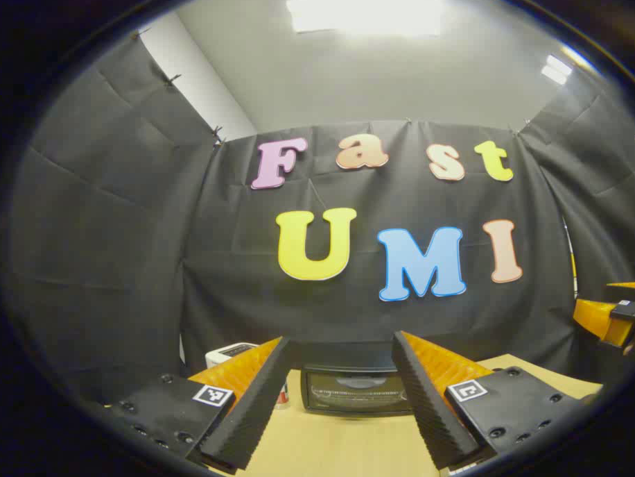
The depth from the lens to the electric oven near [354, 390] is 43.9 centimeters.
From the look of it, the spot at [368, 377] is 43.3 centimeters from the camera.
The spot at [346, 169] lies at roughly 109.4 centimeters from the camera.
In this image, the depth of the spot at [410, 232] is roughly 89.4 centimeters.
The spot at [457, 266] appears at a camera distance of 79.5 centimeters.
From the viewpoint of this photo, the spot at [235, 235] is 105.1 centimeters away.
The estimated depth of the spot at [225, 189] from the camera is 120.7 centimeters.
